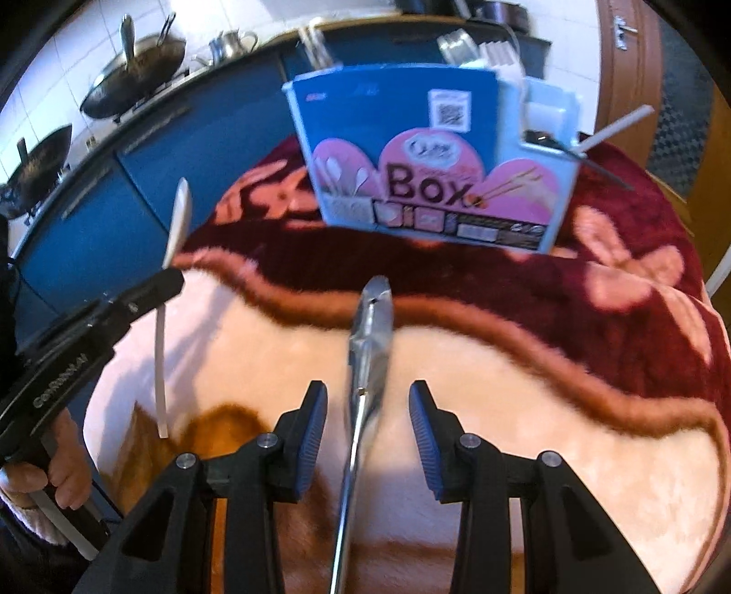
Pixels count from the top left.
proximity winner point <286, 380> vs point <359, 270>	point <286, 380>
3D dist point <460, 408> to point <360, 425>	1.9 in
d(point <334, 335>, point <286, 380>)	1.5 in
depth of point <414, 208>	6.8 in
distance camera to point <460, 408>	4.8 in
point <201, 283> range from camera	8.5 in
